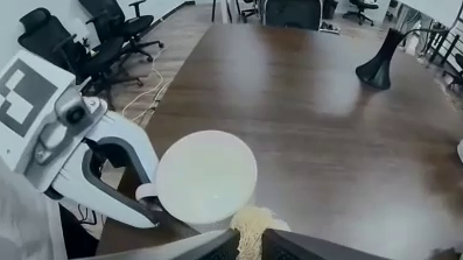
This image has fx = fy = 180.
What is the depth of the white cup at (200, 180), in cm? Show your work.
Real size ~ 7.7 cm
Edges: (181, 220), (224, 132)
Apparent size = sqrt((224 - 181)**2 + (220 - 132)**2) = 98 px
Depth = focal length * real size / apparent size = 180 * 7.7 / 98 = 14.1 cm
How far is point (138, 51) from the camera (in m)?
1.862
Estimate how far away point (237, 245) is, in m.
0.103
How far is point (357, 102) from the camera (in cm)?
32.7
